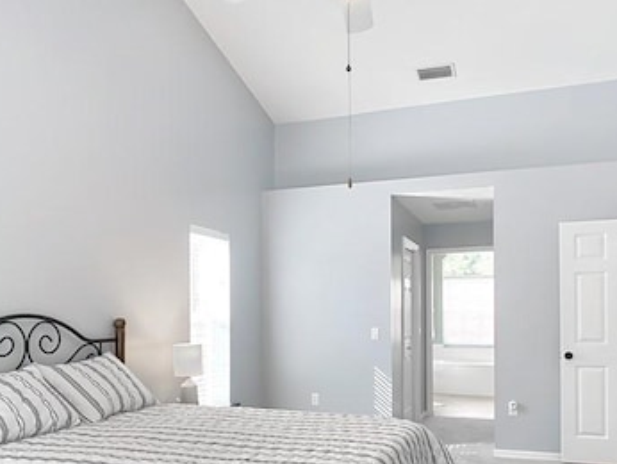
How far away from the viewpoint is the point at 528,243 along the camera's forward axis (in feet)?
17.8

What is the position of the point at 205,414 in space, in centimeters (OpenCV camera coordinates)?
(-59, 106, 342)

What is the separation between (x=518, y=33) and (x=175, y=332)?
379 cm

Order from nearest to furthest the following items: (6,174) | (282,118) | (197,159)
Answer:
1. (6,174)
2. (197,159)
3. (282,118)

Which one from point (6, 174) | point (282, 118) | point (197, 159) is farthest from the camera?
point (282, 118)

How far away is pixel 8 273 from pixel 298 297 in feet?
10.6

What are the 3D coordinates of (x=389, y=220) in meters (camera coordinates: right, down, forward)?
(0.79, -0.09, 5.91)

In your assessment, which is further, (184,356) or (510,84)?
(510,84)

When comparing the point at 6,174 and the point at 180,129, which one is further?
the point at 180,129

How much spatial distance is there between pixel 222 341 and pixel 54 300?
84.2 inches

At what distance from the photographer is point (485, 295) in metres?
9.72

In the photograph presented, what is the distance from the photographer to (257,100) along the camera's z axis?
6.59 metres

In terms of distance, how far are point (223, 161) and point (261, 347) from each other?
1916 millimetres

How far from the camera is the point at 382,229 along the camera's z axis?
5.93 meters

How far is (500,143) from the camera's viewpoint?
603 centimetres

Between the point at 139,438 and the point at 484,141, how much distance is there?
4550 mm

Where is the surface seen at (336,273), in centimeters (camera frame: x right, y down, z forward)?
(28, 44, 607)

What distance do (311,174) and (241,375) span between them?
7.61 feet

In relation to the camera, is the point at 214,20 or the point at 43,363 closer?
the point at 43,363

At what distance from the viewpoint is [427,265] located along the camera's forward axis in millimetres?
8005

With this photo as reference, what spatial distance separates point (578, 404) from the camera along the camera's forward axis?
5013 mm

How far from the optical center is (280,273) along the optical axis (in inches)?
247

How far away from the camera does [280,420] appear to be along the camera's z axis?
3.20 meters
